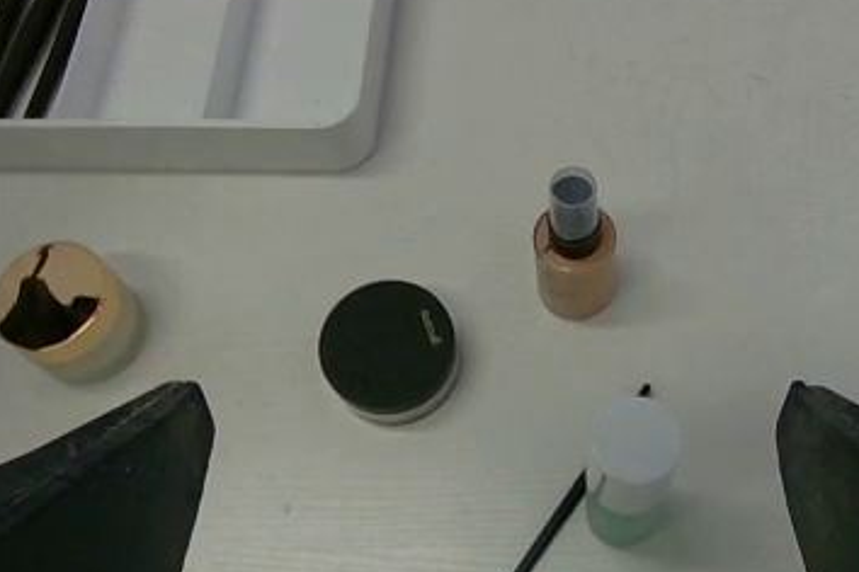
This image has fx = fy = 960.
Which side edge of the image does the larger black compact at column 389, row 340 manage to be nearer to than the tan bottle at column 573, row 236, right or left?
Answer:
left
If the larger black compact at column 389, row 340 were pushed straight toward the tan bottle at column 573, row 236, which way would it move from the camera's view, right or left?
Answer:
right
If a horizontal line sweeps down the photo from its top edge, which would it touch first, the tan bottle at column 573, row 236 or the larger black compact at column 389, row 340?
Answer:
the tan bottle
